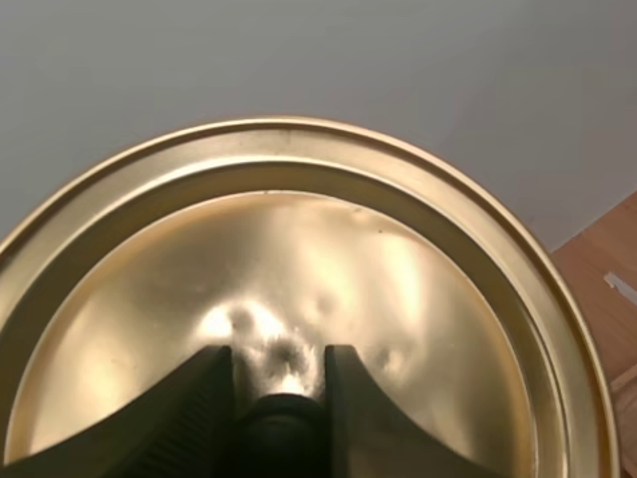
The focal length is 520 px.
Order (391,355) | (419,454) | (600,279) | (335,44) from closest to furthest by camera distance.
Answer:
1. (419,454)
2. (391,355)
3. (335,44)
4. (600,279)

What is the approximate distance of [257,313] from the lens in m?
0.138

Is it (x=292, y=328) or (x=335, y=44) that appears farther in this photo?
(x=335, y=44)

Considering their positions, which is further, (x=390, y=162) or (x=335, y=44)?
(x=335, y=44)

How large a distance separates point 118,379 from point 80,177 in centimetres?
5.3

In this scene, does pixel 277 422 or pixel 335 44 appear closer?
pixel 277 422

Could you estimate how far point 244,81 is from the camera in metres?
0.290

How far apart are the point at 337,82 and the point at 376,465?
11.12 inches

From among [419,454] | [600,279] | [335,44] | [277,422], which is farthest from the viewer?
[600,279]

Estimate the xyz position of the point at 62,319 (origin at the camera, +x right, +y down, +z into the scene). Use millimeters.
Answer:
(-67, 21, 138)

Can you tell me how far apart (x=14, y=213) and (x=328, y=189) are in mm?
210

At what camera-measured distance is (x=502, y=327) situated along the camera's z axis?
139 millimetres

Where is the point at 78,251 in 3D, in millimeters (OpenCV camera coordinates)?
(-62, 3, 136)

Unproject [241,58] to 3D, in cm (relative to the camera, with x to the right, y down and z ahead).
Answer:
(-4.1, -9.8, 28.1)

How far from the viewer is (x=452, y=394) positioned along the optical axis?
5.30 inches

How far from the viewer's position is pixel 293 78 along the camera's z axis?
303 mm

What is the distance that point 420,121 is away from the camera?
0.370 metres

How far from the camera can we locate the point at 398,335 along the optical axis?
13.8 cm

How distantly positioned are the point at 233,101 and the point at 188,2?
5.9 cm

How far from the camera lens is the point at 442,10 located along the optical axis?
0.319 metres

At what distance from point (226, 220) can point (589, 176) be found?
1.576 ft

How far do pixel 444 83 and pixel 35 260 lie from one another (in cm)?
29.9

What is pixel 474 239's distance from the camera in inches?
5.37
